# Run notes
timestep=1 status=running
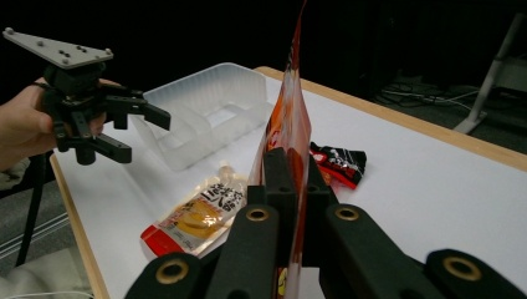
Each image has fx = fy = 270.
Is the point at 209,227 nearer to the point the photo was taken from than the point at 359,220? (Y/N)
N.

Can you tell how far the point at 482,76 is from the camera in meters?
1.808 m.

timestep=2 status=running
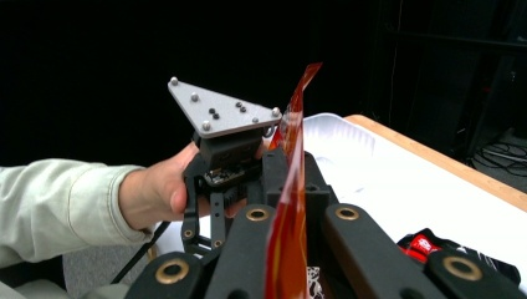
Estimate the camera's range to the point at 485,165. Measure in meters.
1.600 m.

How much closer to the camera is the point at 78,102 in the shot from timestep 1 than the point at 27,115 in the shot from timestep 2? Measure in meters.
0.560 m.

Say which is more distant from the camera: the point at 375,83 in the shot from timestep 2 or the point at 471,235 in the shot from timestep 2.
The point at 375,83 in the shot from timestep 2.

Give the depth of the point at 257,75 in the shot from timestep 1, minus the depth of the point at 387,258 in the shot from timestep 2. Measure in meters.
0.459 m.

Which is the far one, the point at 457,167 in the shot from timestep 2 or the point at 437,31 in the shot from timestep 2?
The point at 437,31 in the shot from timestep 2.

